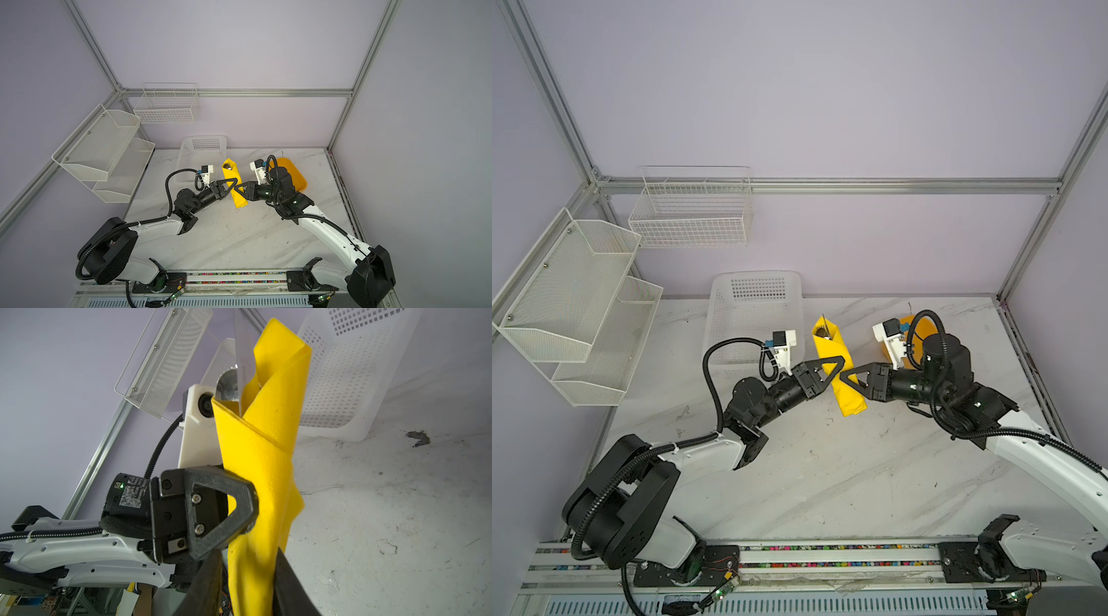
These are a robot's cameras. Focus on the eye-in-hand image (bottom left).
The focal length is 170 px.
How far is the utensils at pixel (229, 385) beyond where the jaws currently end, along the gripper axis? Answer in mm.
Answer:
50
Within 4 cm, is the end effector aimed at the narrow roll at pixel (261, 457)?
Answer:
no
